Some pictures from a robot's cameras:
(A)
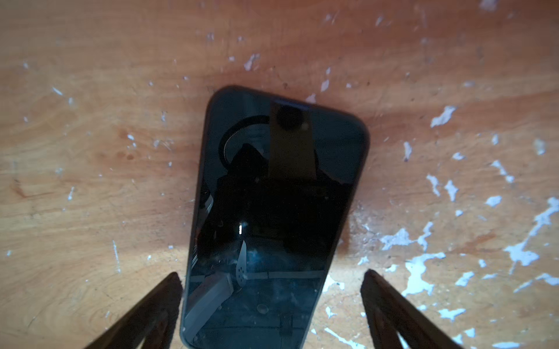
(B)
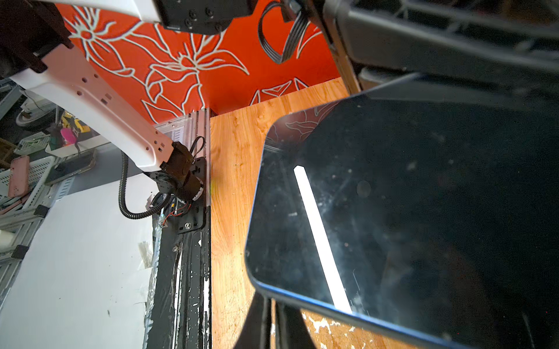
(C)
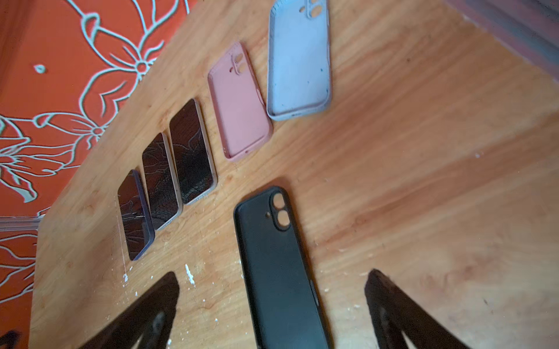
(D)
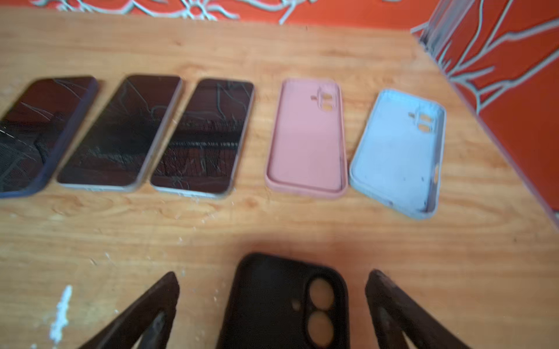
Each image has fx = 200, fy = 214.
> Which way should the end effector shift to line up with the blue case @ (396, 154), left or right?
right
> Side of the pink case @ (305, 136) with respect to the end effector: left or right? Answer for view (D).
right
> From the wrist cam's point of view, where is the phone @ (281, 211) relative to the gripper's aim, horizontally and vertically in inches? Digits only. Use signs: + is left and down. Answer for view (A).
[-0.2, -0.9]
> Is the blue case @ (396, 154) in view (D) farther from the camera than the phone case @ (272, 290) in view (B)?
Yes.
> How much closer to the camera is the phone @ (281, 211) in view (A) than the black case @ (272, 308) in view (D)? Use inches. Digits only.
1.0
